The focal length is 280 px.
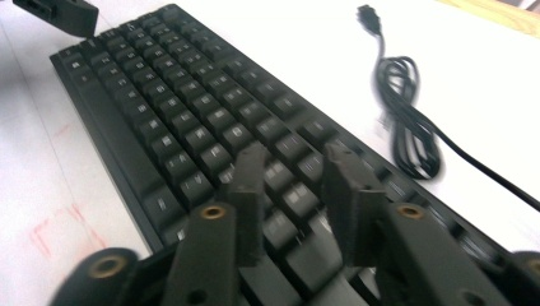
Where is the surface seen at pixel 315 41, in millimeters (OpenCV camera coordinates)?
(44, -106, 263)

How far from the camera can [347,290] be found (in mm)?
120

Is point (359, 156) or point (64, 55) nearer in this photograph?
point (359, 156)

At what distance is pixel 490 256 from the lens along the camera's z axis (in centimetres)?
9.9

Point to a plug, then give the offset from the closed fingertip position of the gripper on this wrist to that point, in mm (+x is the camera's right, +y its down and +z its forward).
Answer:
(368,13), offset (91, -146, 164)

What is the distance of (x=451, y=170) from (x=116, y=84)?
241mm

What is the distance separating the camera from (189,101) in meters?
0.19

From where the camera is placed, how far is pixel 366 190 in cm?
7.3

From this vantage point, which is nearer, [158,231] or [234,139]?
[158,231]

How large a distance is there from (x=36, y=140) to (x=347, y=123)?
0.751 feet

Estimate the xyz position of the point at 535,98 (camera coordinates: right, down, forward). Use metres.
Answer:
(0.205, -0.041, 0.212)

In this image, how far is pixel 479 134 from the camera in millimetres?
192

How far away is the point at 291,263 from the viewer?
0.12m

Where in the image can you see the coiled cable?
(408, 128)

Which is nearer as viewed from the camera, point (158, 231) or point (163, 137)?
point (158, 231)

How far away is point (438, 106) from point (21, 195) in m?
0.30

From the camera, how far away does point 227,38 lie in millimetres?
270

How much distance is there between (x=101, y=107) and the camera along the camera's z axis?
7.69 inches

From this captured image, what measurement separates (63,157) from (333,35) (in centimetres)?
25.0

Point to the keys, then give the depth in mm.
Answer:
[191,128], 176 mm
